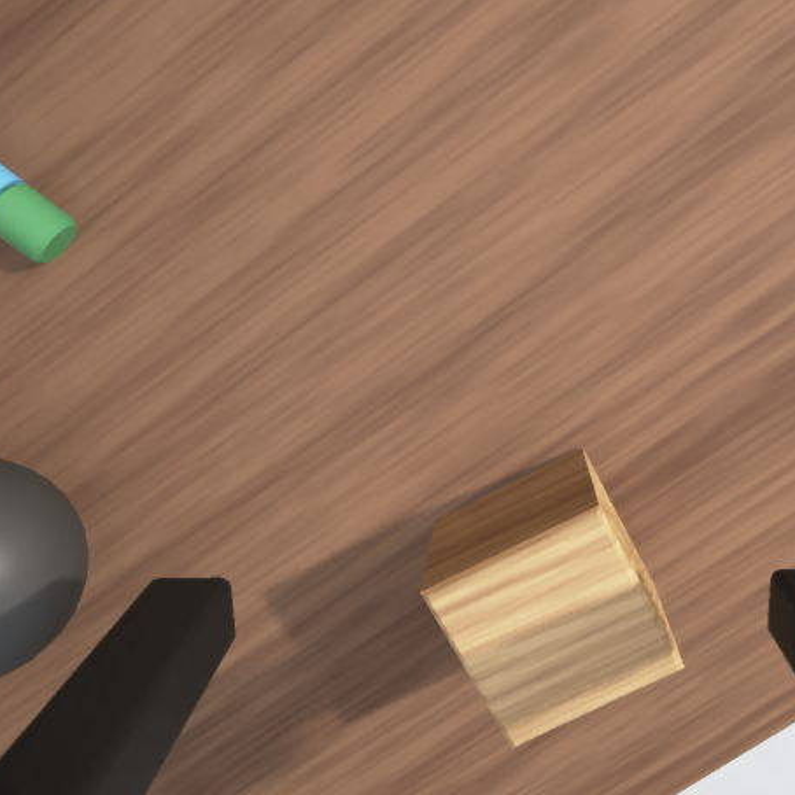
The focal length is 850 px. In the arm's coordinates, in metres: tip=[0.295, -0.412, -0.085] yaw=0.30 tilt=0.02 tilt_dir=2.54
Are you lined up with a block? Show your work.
Block: pixel (547, 599)
Spot straight below the gripper: (503, 566)
Offset right in the picture ≈ 0.008 m
Offset up in the picture ≈ -0.007 m
Picture right, in the arm's axes = (cos(yaw), sin(yaw)) = (cos(0.30), sin(0.30)) = (0.955, 0.296)
Picture up, in the arm's axes = (-sin(yaw), cos(yaw)) = (-0.296, 0.955)
Move = offset right * picture right + offset up * picture up = 0.008 * (0.955, 0.296) + (-0.007) * (-0.296, 0.955) = (0.010, -0.004) m
Target = tip + move = (0.295, -0.412) + (0.010, -0.004) = (0.305, -0.416) m
Distance to move = sqrt(0.010^2 + (-0.004)^2) = 0.011 m
Lined up (within 0.02 m)? 0.011 < 0.02, so yes
